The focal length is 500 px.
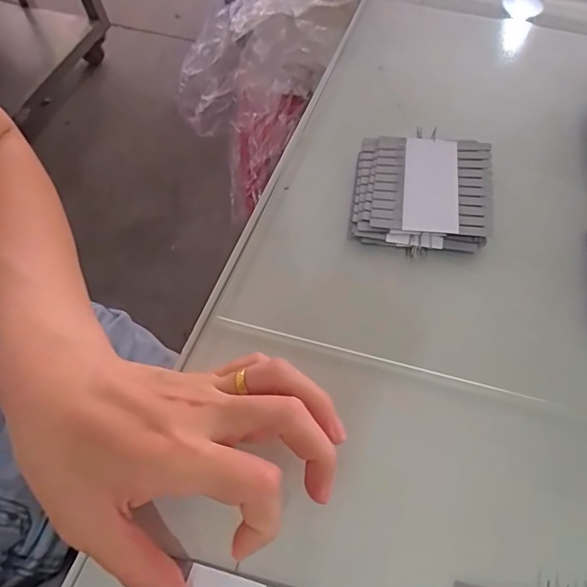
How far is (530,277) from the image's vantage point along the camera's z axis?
29.8 centimetres

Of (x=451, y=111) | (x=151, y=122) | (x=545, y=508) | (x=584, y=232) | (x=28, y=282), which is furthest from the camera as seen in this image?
(x=151, y=122)

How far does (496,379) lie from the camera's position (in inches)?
10.54

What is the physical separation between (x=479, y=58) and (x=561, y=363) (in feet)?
1.14

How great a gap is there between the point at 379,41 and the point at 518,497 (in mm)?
458

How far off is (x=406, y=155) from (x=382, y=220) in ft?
0.18

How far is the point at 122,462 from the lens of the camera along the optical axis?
214 millimetres

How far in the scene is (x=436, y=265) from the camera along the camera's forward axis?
1.000ft

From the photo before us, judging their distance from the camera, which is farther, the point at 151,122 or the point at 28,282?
the point at 151,122

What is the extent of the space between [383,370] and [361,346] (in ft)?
0.06

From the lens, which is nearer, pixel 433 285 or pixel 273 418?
pixel 273 418

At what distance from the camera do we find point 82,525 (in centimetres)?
22.6

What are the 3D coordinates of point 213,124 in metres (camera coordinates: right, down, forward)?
(-0.105, -0.233, 0.704)

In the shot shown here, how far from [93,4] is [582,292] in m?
1.72

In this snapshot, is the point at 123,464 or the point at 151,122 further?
the point at 151,122

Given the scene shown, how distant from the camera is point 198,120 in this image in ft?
2.35

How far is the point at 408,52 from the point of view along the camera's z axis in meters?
0.52

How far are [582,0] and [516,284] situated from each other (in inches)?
13.92

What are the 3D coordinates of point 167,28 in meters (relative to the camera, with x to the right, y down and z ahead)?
(-0.421, -0.916, 1.787)

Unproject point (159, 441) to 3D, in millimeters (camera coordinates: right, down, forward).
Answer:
(-53, 60, 215)

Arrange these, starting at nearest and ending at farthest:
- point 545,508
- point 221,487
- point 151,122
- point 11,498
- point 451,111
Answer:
point 221,487
point 545,508
point 11,498
point 451,111
point 151,122

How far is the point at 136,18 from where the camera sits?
6.072 ft

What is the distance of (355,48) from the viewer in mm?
533
